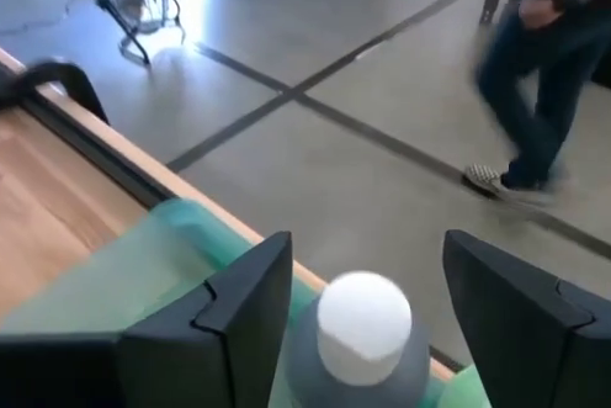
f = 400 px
To grasp the white cap, the gripper must open about 1.0 in.
